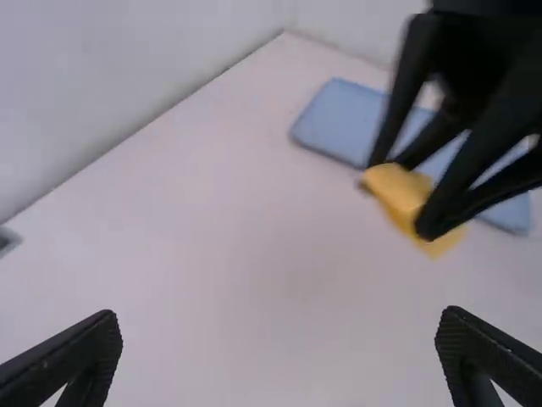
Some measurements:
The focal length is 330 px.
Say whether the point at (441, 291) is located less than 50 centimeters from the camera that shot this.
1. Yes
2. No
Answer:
1.
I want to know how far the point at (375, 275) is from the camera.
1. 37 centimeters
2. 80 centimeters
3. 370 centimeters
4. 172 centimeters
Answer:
1.
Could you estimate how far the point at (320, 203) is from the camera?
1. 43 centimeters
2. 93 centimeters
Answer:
1.
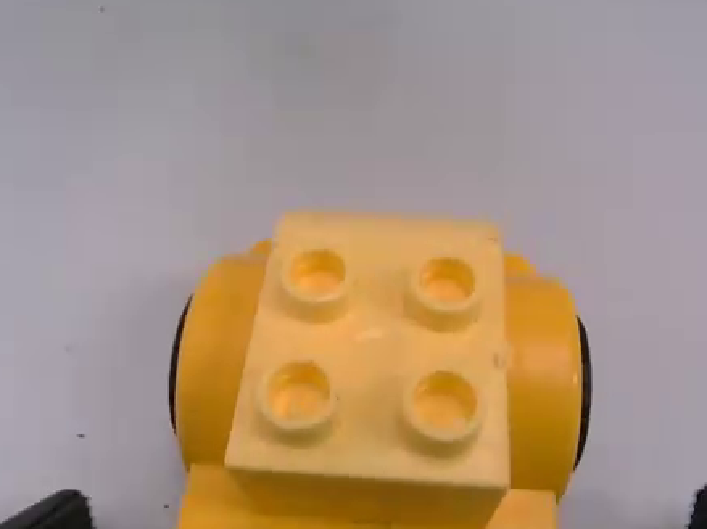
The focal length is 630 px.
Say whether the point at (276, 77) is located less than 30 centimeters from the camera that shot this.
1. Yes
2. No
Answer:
1.
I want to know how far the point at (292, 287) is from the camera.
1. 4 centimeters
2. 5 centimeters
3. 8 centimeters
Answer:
3.
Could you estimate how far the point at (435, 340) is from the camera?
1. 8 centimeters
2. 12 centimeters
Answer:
1.
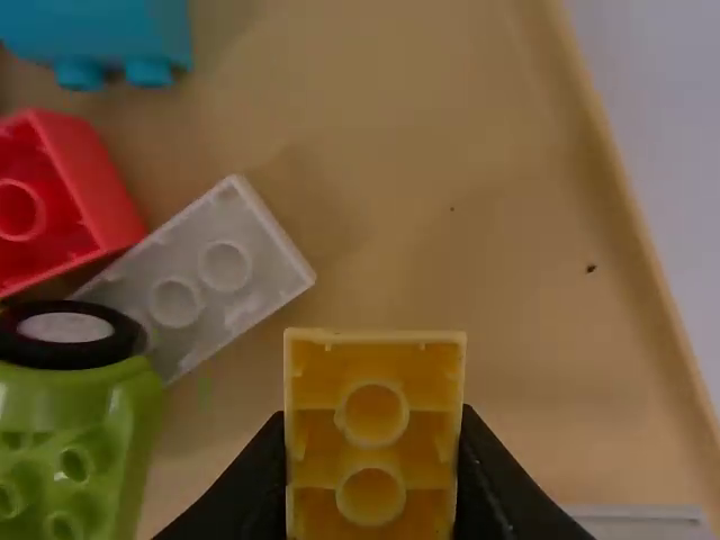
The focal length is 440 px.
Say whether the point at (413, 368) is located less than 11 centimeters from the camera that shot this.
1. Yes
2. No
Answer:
1.
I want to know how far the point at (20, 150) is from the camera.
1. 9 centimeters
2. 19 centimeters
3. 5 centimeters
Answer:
1.
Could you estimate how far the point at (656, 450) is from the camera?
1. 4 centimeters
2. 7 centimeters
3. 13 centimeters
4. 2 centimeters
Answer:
3.
